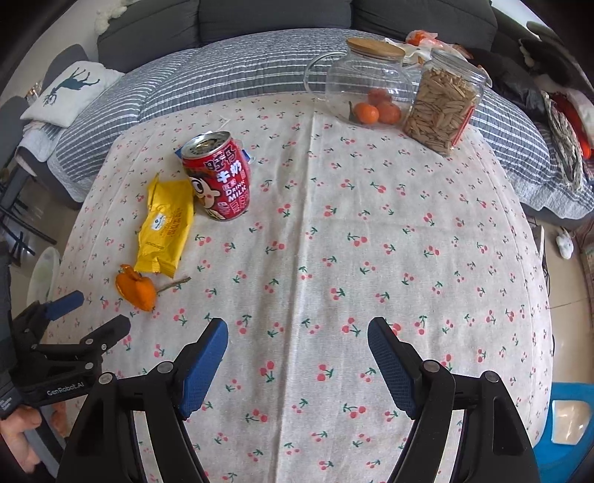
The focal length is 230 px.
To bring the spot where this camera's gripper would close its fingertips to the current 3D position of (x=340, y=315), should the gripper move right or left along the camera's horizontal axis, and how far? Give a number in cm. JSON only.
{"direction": "right", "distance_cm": 3.3}

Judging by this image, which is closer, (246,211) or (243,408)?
(243,408)

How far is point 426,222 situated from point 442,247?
33 millimetres

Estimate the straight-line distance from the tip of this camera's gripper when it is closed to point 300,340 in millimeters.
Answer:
54

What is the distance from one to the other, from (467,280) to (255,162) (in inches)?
11.08

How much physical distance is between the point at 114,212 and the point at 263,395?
1.034ft

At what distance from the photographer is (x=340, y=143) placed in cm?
26.8

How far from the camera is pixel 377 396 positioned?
15.4 cm

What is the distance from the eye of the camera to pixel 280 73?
31.7 cm

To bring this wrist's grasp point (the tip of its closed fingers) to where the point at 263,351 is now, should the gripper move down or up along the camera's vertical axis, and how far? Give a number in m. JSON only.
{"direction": "down", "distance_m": 0.037}

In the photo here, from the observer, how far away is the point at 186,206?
224 millimetres

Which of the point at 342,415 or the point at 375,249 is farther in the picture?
the point at 375,249

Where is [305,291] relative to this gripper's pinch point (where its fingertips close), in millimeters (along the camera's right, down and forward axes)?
(5, -11, 64)

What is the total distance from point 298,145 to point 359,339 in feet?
0.782

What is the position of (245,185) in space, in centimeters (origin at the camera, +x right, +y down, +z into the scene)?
(-5.2, -7.5, 21.4)

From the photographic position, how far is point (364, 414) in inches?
5.85

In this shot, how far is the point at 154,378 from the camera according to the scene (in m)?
0.063

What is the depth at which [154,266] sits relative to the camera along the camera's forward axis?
7.83 inches

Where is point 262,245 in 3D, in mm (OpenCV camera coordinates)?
(-35, -15, 218)

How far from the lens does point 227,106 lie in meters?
0.323

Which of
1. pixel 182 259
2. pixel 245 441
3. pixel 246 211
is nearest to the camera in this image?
pixel 245 441

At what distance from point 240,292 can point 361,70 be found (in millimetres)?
317

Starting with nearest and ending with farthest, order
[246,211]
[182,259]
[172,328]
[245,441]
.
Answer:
[245,441] < [172,328] < [182,259] < [246,211]

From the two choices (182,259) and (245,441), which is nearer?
(245,441)

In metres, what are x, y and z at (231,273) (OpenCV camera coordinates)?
(-0.063, 0.011, 0.209)

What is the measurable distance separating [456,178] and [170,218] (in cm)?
37.2

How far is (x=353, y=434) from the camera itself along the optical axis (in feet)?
0.465
